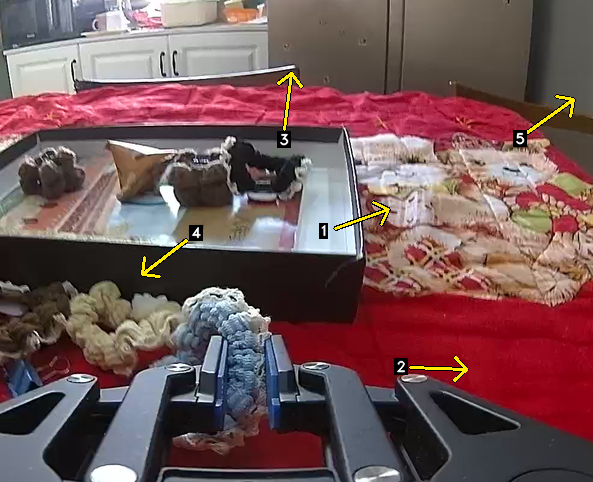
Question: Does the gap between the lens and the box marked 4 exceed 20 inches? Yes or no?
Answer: no

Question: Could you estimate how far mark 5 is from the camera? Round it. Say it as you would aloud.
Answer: forty-seven inches

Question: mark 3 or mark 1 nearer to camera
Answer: mark 1

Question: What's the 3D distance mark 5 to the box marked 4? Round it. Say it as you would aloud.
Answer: fifty-seven inches

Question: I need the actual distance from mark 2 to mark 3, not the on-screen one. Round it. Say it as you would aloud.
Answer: twenty-seven inches

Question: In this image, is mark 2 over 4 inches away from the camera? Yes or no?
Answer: yes

